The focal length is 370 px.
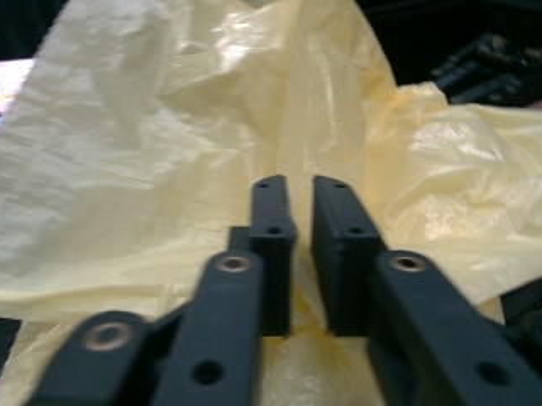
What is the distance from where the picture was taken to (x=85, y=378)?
49 millimetres

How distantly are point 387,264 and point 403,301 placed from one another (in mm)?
11

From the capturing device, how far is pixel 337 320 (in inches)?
3.31

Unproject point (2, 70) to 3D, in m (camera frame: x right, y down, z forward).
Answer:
(-1.245, -0.617, 1.683)

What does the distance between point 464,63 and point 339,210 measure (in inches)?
10.11

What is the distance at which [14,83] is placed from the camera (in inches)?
67.74

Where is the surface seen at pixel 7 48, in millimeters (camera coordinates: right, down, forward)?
(-1338, -788, 1845)

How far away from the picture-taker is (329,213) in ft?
0.294

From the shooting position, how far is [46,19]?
78.16 inches

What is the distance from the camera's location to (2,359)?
1.569 metres

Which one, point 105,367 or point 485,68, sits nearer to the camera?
point 105,367

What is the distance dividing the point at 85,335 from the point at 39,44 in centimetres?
242.7

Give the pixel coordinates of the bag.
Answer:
(165, 153)

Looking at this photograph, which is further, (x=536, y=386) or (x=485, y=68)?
(x=485, y=68)

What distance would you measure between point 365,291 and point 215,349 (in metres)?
0.041

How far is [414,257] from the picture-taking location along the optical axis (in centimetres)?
7.4

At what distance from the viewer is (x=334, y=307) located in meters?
0.084
